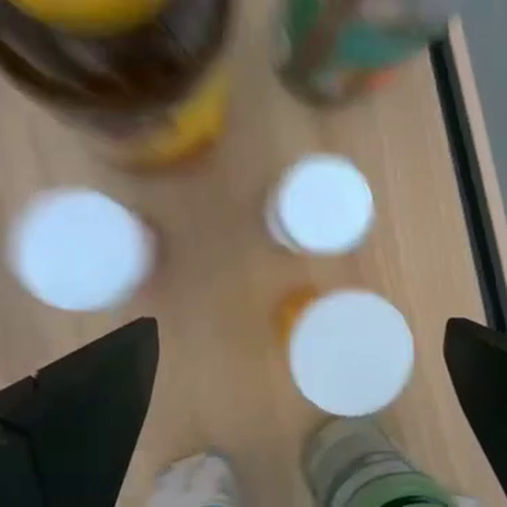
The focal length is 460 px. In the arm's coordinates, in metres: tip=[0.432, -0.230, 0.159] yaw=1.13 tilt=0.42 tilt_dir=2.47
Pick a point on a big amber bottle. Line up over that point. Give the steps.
Big amber bottle: at (113, 58)
Where the gripper would land: (264, 305)
Gap right in the picture: about -0.048 m
Gap up in the picture: about 0.068 m
Picture right, in the arm's axes = (cos(yaw), sin(yaw)) = (cos(1.13), sin(1.13)) = (0.427, 0.904)
Picture up, in the arm's axes = (-sin(yaw), cos(yaw)) = (-0.904, 0.427)
Move = gap right * picture right + gap up * picture up = -0.048 * (0.427, 0.904) + 0.068 * (-0.904, 0.427) = (-0.082, -0.014) m
New position = tip + move = (0.432, -0.230) + (-0.082, -0.014) = (0.350, -0.244) m
Distance to move = sqrt((-0.082)^2 + (-0.014)^2) = 0.083 m
Already lined up (within 0.02 m)? 0.083 >= 0.02, so no
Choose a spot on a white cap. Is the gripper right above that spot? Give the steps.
White cap: at (349, 337)
Where the gripper would land: (264, 305)
Gap right in the picture: about 0.023 m
Gap up in the picture: about -0.007 m
Picture right, in the arm's axes = (cos(yaw), sin(yaw)) = (cos(1.13), sin(1.13)) = (0.427, 0.904)
Picture up, in the arm's axes = (-sin(yaw), cos(yaw)) = (-0.904, 0.427)
Move = gap right * picture right + gap up * picture up = 0.023 * (0.427, 0.904) + (-0.007) * (-0.904, 0.427) = (0.016, 0.018) m
New position = tip + move = (0.432, -0.230) + (0.016, 0.018) = (0.448, -0.212) m
Distance to move = sqrt(0.016^2 + 0.018^2) = 0.024 m
Lined up (within 0.02 m)? 0.024 >= 0.02, so no
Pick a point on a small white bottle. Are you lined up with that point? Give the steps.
Small white bottle: at (318, 213)
Where the gripper would land: (264, 305)
Gap right in the picture: about 0.013 m
Gap up in the picture: about 0.036 m
Picture right, in the arm's axes = (cos(yaw), sin(yaw)) = (cos(1.13), sin(1.13)) = (0.427, 0.904)
Picture up, in the arm's axes = (-sin(yaw), cos(yaw)) = (-0.904, 0.427)
Move = gap right * picture right + gap up * picture up = 0.013 * (0.427, 0.904) + 0.036 * (-0.904, 0.427) = (-0.027, 0.027) m
New position = tip + move = (0.432, -0.230) + (-0.027, 0.027) = (0.405, -0.203) m
Distance to move = sqrt((-0.027)^2 + 0.027^2) = 0.038 m
Lined up (within 0.02 m)? 0.038 >= 0.02, so no
